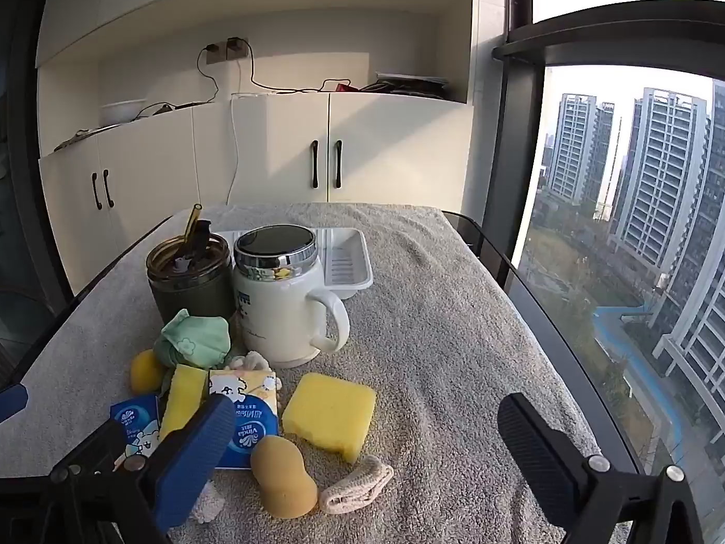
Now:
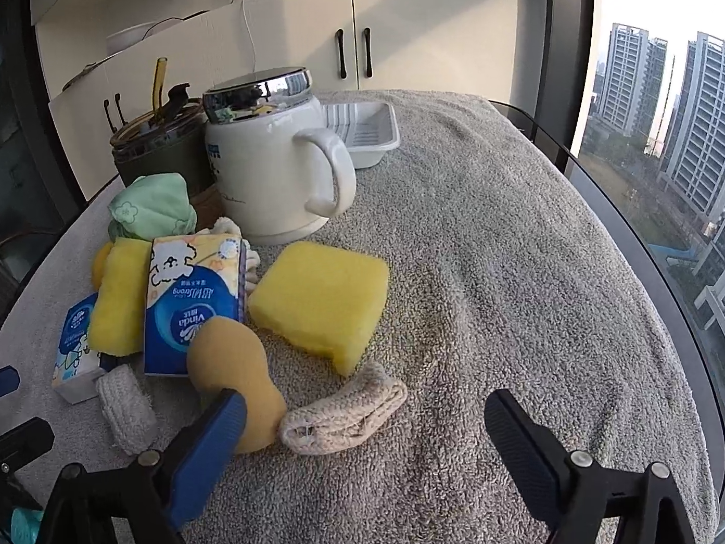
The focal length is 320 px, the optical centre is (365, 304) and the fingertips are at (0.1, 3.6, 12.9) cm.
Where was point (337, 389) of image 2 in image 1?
[347, 472]
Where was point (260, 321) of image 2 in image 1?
[288, 429]
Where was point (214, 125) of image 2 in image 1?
[245, 277]
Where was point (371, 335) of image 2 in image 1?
[365, 437]
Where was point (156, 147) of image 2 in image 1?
[194, 286]
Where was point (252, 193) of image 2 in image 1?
[272, 333]
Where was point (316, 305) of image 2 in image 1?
[331, 420]
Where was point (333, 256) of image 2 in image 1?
[337, 385]
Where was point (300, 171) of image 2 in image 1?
[308, 318]
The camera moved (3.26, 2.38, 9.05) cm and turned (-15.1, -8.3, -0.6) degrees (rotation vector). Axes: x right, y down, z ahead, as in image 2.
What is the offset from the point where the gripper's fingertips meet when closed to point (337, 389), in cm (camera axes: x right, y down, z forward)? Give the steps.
Same point in image 1: (347, 472)
Lens distortion: significant, but it mostly cancels in the depth
Corrected for the turn = (347, 472) rotated by (15.1, 8.3, 0.6) degrees = (392, 376)
Shift in x = 392 − 337 = 55 px
Pixels from centre = 392 − 365 = 27 px
Depth = (focal length × move right − pixels from centre × move ahead) / shift = (320 × 3.26 − 27 × 9.05) / 55 = (1043.2 − 244.35) / 55 = 798.85 / 55 = 14.5 cm
Right of the camera = (x − centre x) × depth / focal length = (337 − 365) × 14.5 / 320 = -1.3 cm
Down from the camera = (y − centre y) × depth / focal length = (389 − 304) × 14.5 / 320 = 3.9 cm
Offset = (right, down, depth) − fingertips = (-1.3, 3.9, 14.5) − (0.1, 3.6, 12.9) = (-1.4, 0.3, 1.6) cm
If I closed now, would that point be between the fingertips? maybe
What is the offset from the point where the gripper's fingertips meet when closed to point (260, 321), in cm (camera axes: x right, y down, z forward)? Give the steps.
Same point in image 1: (288, 429)
Lens distortion: small
Corrected for the turn = (288, 429) rotated by (15.1, 8.3, 0.6) degrees = (338, 337)
Shift in x = 338 − 260 = 78 px
Pixels from centre = 338 − 365 = -27 px
Depth = (focal length × move right − pixels from centre × move ahead) / shift = (320 × 3.26 − (-27) × 9.05) / 78 = (1043.2 − (-244.35)) / 78 = 1287.55 / 78 = 16.5 cm
Right of the camera ≈ -5.6 cm
Down from the camera ≈ 0.9 cm
Offset = (right, down, depth) − fingertips = (-5.6, 0.9, 16.5) − (0.1, 3.6, 12.9) = (-5.7, -2.7, 3.6) cm
If I closed now, would that point be between the fingertips? no
